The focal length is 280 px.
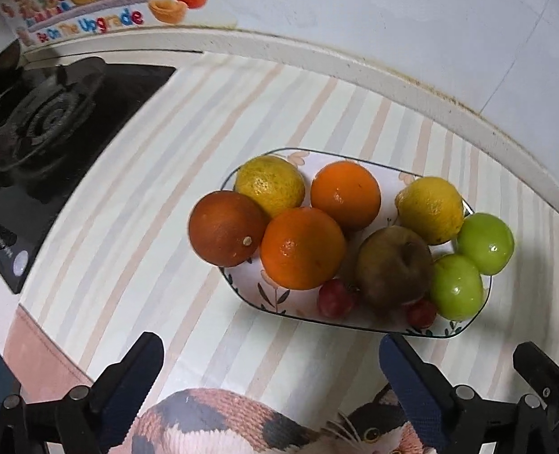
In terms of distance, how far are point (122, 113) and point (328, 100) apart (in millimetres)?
285

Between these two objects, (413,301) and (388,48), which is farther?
(388,48)

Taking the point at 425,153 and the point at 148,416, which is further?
the point at 425,153

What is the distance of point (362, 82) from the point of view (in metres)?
0.335

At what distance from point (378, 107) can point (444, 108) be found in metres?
0.095

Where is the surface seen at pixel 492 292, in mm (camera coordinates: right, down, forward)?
(239, 65, 235)

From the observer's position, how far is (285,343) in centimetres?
21.8

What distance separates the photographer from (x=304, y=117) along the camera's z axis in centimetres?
31.8

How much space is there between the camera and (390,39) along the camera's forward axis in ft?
0.880

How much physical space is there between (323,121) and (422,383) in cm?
30.3

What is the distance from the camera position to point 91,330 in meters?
0.214

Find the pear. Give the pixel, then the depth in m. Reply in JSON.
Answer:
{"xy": [394, 264], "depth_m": 0.180}

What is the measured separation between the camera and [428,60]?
265 millimetres

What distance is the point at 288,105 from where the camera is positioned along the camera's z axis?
326 mm

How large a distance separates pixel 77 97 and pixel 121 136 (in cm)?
14.5

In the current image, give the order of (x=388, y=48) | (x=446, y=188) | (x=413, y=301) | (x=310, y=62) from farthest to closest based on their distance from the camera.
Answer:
(x=310, y=62) > (x=388, y=48) > (x=446, y=188) > (x=413, y=301)

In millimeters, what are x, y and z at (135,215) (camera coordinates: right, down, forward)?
(-152, -16, 264)

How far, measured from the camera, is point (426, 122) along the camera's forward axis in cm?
32.6

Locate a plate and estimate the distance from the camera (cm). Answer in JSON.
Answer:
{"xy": [250, 285], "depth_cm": 21.8}

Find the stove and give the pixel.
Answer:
(43, 130)
